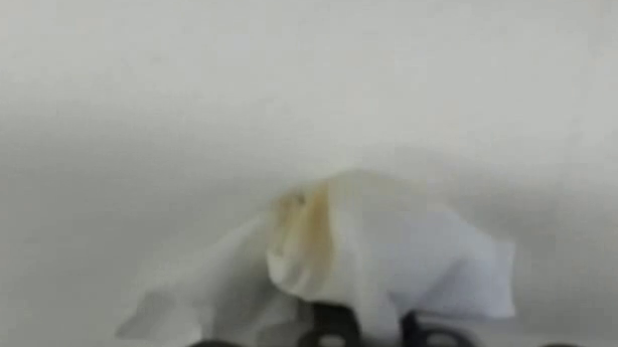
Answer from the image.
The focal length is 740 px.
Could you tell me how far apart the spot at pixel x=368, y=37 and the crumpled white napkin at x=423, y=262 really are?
Roughly 47 millimeters
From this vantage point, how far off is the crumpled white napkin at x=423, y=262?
Roughly 151 millimeters
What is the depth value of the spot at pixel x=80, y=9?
Roughly 150 millimeters
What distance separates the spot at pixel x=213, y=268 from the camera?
Roughly 167 millimeters
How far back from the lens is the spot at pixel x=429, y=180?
Roughly 167 millimeters
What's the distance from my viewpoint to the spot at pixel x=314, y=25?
Roughly 154 millimeters
